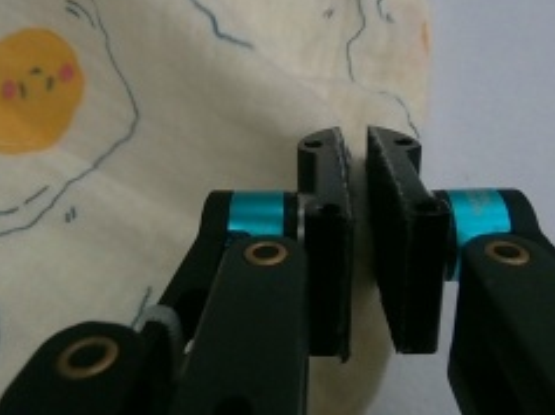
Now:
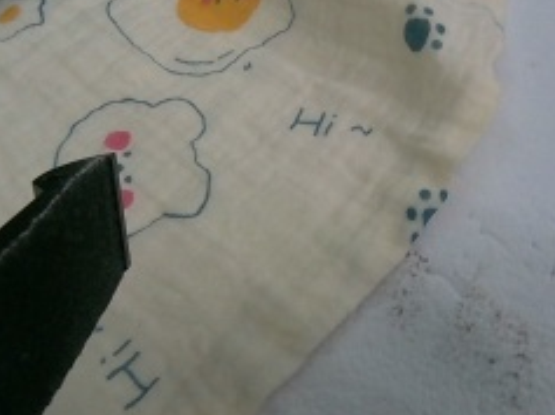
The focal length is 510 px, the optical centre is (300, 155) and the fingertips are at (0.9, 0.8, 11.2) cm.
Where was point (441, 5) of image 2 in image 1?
[342, 99]
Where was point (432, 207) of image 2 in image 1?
out of view
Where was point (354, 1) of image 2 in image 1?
[234, 116]
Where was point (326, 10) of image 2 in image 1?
[190, 117]
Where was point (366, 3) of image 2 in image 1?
[251, 124]
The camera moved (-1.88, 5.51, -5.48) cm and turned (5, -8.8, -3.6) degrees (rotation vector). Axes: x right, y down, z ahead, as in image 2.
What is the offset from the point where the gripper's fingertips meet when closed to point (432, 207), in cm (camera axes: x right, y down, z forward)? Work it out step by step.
Same point in image 1: out of view, so can't triangulate
Estimated depth ≈ 14.8 cm
Right of the camera = (x − centre x) × depth ÷ focal length = (432 − 300) × 14.8 ÷ 510 = 3.8 cm
Down from the camera = (y − centre y) × depth ÷ focal length = (207 − 155) × 14.8 ÷ 510 = 1.5 cm
From the fingertips = (right, down, depth) − fingertips = (3.8, 1.5, 14.8) − (0.9, 0.8, 11.2) = (2.9, 0.7, 3.6) cm
If I closed now, would that point be between the fingertips? no
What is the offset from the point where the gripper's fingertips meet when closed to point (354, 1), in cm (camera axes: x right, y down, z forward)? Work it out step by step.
Same point in image 1: (234, 116)
Lens distortion: small
Without the rotation = (234, 116) rotated by (-5, 8.8, 3.6) degrees = (314, 159)
Parallax in y = 159 − 1 = 158 px
Pixels from centre = 159 − 155 = 4 px
Depth = (focal length × move down − pixels from centre × move ahead) ÷ parallax = (510 × 5.51 − 4 × (-5.48)) ÷ 158 = (2810.1 − (-21.92)) ÷ 158 = 2832.02 ÷ 158 = 17.9 cm
Right of the camera = (x − centre x) × depth ÷ focal length = (354 − 300) × 17.9 ÷ 510 = 1.9 cm
Down from the camera = (y − centre y) × depth ÷ focal length = (1 − 155) × 17.9 ÷ 510 = -5.4 cm
From the fingertips = (right, down, depth) − fingertips = (1.9, -5.4, 17.9) − (0.9, 0.8, 11.2) = (1.0, -6.2, 6.7) cm
If I closed now, would that point be between the fingertips? no
